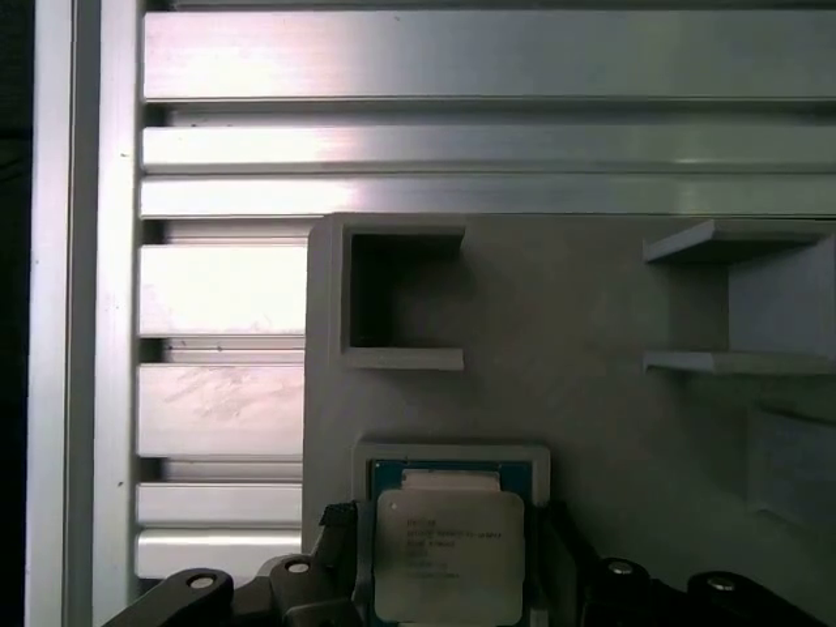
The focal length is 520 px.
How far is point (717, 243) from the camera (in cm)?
13.4
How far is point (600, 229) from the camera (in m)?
0.166
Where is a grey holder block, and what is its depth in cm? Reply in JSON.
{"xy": [379, 251], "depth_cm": 15.1}
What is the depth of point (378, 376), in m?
0.165
